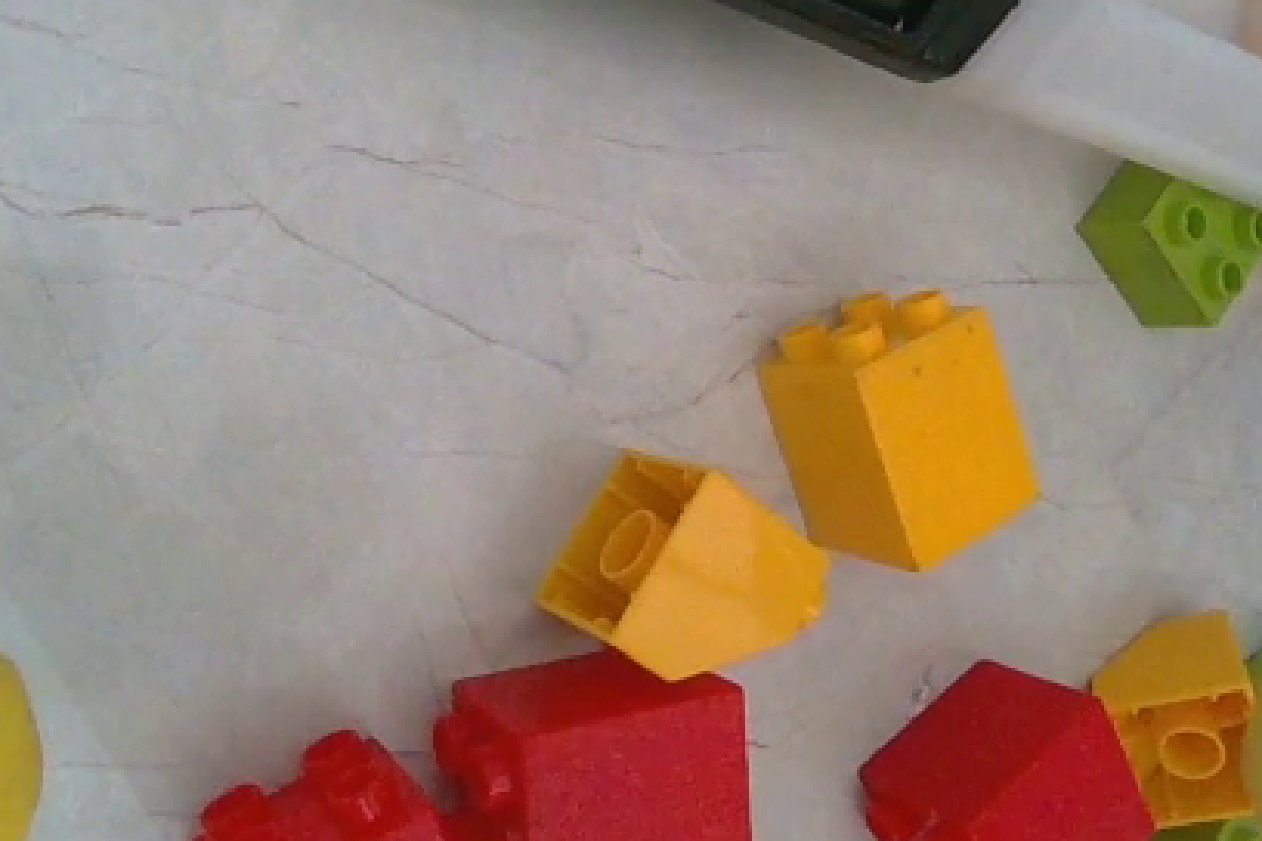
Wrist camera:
Which object has the smaller footprint in reality, the yellow brick at (904, 443) or the green brick at (1180, 248)?
(A) the green brick (B) the yellow brick
A
The red lego at (601, 774) stays put while the green brick at (1180, 248) is moved to it. Is that move closer to the camera or farther from the camera?
(A) closer (B) farther
A
The green brick at (1180, 248) is the destination. Which way should the yellow brick at (904, 443) be pushed: left or right?
(A) left (B) right
B
relative to the red lego at (601, 774), is the green brick at (1180, 248) down or up in the photo
(A) down (B) up
B
Taking the red lego at (601, 774) as reference, does the yellow brick at (904, 443) lie to the right or left of it in the picture?
(A) left (B) right
B
When the yellow brick at (904, 443) is moved to the green brick at (1180, 248), is the motion up or down in the image?
(A) down (B) up
B
